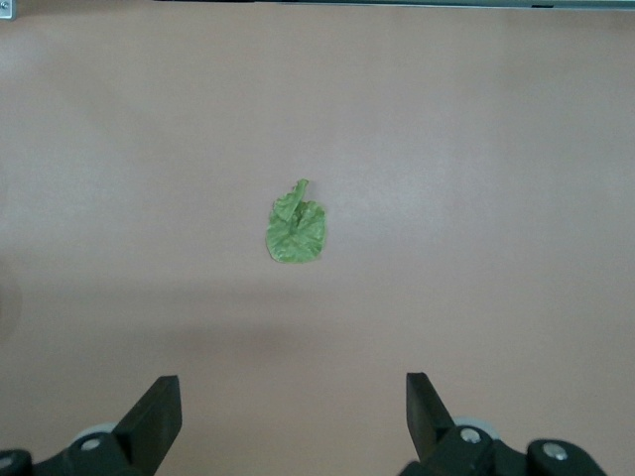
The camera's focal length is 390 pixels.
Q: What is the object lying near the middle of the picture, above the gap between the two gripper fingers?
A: It is a piece of leaf that looks like lettuce.
Q: What's the range from the camera to the lettuce seen at (297, 228), in mm? A rough figure will do. Spell it out.
A: Six hundred forty-nine millimetres
Q: Less than 400 millimetres from the camera: is that where the spot at pixel (101, 416) is?
A: Nope
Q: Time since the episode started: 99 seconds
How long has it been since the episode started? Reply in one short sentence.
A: It has been 99 seconds since the episode started.
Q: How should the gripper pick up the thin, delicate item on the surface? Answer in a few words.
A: Pinch it gently, without crushing it.
Q: How far is the spot at pixel (33, 242) from me, looking through this camera, in mm? A rough figure will do. Spell it out.
A: Six hundred fifty-six millimetres
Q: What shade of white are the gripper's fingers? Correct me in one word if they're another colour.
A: Black
